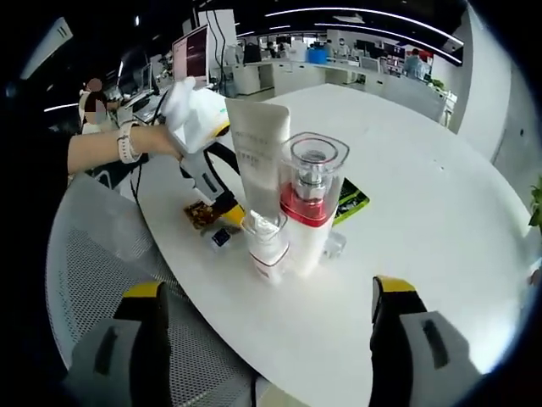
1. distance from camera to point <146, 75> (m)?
0.867 m
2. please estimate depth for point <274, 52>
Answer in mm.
2941 mm
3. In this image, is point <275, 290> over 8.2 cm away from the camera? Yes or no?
yes
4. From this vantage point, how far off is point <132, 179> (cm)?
40.2 cm
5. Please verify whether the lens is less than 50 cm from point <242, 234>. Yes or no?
yes
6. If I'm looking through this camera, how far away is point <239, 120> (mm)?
119 mm
